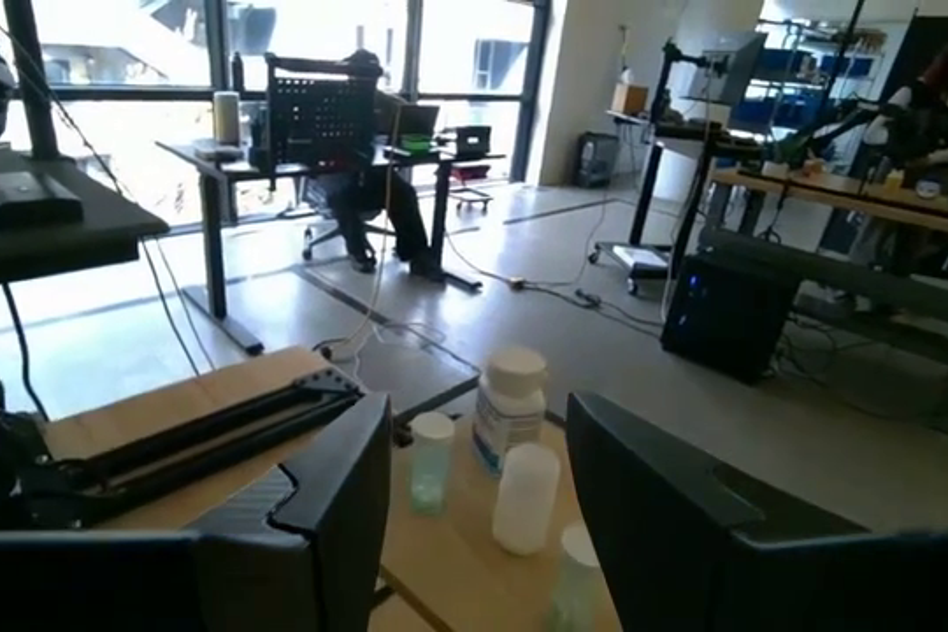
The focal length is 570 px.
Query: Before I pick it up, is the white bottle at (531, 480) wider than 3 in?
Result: No
